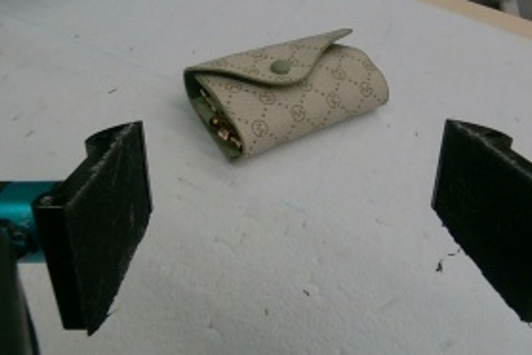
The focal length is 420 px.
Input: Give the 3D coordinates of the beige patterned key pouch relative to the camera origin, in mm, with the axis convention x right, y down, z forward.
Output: 7, -40, 214
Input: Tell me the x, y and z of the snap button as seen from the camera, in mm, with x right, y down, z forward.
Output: 12, -53, 218
